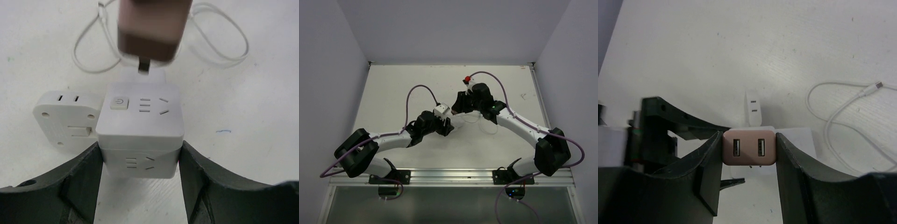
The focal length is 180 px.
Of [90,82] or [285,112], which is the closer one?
[90,82]

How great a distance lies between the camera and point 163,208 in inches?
8.08

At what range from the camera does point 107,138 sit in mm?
113

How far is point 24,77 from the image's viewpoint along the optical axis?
0.20 metres

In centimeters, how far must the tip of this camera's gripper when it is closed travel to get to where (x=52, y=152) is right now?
10.7

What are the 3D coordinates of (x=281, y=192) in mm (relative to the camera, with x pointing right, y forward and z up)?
(27, 38, -17)

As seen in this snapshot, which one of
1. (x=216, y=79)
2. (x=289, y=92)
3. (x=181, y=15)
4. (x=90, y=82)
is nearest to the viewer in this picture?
(x=181, y=15)

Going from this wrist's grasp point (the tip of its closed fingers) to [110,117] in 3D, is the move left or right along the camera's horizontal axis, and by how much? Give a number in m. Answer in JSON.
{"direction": "left", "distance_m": 0.019}

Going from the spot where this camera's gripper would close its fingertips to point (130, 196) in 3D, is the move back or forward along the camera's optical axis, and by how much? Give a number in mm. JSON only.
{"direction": "forward", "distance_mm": 51}

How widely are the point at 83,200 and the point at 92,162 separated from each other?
0.02 meters

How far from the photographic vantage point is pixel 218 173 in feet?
0.27

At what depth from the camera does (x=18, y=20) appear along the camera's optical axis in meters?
0.22

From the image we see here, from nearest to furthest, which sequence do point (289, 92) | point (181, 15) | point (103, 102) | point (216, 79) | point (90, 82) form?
point (181, 15), point (103, 102), point (90, 82), point (216, 79), point (289, 92)

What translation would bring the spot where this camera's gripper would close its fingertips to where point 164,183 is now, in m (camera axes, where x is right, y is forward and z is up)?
(0.023, 0.064, -0.058)

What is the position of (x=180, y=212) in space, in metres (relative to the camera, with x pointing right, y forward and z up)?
(0.032, 0.209, -0.115)

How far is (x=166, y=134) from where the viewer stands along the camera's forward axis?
0.371 ft

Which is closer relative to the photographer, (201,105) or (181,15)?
(181,15)

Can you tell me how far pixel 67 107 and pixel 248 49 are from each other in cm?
29.5

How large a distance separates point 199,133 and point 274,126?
130 millimetres

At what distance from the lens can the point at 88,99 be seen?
13.7cm

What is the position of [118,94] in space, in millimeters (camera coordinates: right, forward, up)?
(-24, 131, 14)

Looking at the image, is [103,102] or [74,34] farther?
[74,34]

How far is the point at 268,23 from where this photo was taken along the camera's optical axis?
13.05 inches

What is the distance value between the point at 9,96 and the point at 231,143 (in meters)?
0.27

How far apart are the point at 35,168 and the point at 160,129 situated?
149 mm

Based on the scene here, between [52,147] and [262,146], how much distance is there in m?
0.27

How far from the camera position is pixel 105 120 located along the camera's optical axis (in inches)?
4.62
